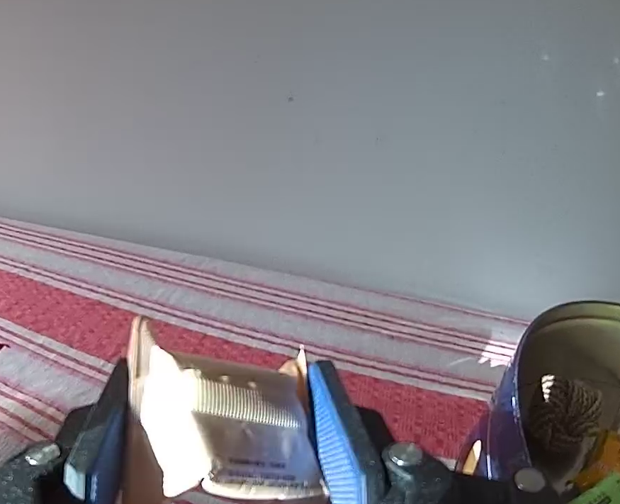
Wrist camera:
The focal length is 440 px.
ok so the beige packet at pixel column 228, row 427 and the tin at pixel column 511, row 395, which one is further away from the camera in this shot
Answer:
The tin.
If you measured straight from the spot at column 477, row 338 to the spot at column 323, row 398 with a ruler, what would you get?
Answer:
roughly 23.7 centimeters
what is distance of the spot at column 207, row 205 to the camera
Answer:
It's roughly 34.4 centimeters from the lens.
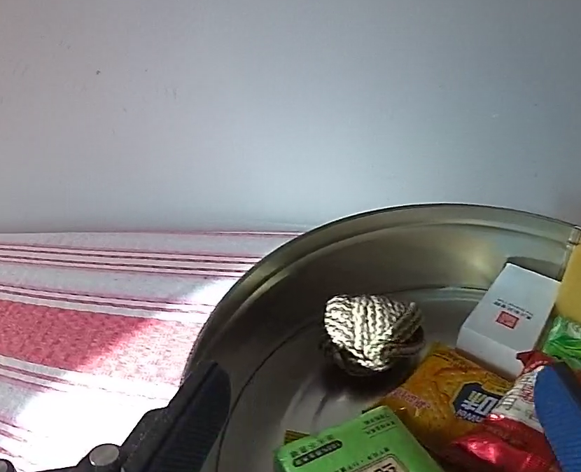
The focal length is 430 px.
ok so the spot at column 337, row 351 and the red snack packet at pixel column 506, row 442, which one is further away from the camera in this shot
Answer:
The spot at column 337, row 351.
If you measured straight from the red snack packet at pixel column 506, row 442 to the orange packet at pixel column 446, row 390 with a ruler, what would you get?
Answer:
roughly 4.9 centimeters
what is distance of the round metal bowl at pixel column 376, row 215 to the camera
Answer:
It's roughly 22.9 centimeters from the lens.
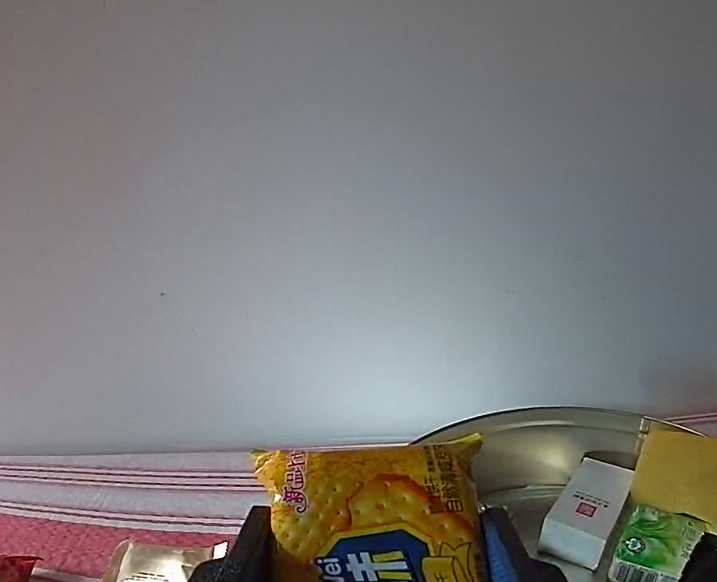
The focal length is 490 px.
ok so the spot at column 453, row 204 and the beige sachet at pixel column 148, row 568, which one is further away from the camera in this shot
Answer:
The spot at column 453, row 204.
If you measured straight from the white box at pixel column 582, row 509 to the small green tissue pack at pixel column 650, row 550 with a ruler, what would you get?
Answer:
roughly 5.0 centimeters
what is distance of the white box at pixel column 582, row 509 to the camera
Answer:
It's roughly 23.7 centimeters from the lens.
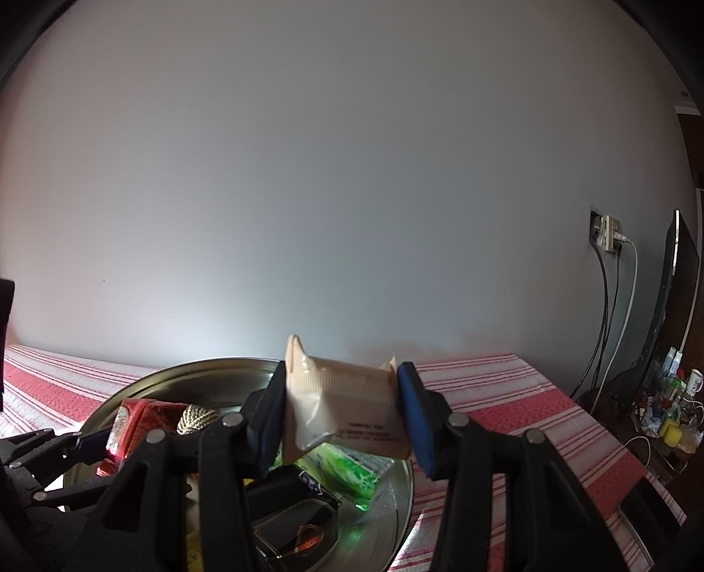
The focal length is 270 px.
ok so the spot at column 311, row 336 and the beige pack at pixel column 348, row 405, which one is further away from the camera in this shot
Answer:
The spot at column 311, row 336.
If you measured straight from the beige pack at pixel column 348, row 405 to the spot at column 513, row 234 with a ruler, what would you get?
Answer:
roughly 39.5 centimeters
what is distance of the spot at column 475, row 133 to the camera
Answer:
It's roughly 29.6 centimeters from the lens.
